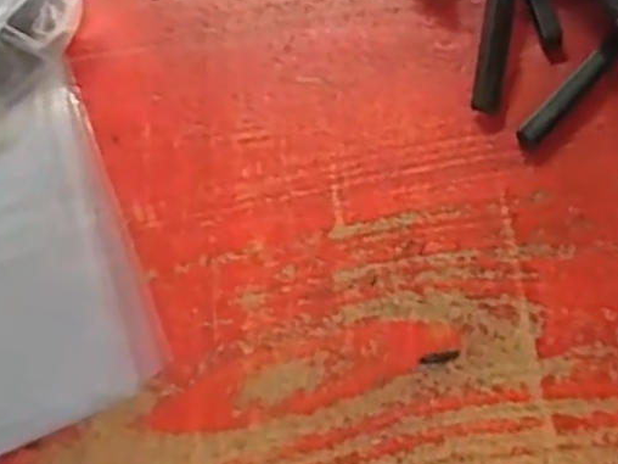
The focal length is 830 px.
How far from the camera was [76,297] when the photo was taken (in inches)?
22.40

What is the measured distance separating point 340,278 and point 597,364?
6.58 inches

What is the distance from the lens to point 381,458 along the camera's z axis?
0.505m

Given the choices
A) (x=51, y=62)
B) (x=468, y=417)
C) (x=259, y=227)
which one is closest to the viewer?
(x=468, y=417)

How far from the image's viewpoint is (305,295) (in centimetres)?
53.9

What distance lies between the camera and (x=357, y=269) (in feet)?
1.761

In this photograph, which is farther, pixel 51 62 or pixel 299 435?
pixel 51 62

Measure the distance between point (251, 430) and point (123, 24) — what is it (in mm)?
301

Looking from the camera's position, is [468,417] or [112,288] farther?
[112,288]

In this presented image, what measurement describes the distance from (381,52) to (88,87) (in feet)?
0.670

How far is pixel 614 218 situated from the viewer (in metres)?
0.509

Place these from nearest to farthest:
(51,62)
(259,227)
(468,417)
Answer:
(468,417) < (259,227) < (51,62)

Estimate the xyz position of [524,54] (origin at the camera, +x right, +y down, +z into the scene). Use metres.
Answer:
(0.147, -0.121, 0.550)

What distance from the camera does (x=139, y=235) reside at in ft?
1.875

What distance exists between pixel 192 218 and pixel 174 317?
0.209 feet

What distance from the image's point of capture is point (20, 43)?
23.79 inches

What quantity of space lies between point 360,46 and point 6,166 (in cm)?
24.8

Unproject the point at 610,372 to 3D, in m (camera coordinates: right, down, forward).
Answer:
(0.179, 0.084, 0.488)

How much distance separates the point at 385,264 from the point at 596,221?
0.137m

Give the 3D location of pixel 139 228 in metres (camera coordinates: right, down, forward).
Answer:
(-0.107, -0.005, 0.573)

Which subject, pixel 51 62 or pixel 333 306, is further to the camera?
pixel 51 62

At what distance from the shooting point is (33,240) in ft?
1.918

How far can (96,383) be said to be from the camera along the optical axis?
0.551 metres
